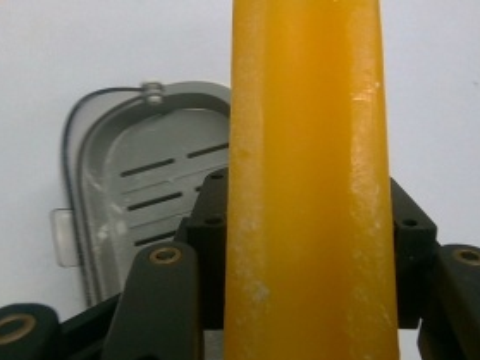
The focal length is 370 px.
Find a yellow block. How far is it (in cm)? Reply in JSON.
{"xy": [310, 357], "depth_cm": 6.9}
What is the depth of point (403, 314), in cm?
8.7
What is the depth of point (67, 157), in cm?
15.6
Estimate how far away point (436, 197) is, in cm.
23.8
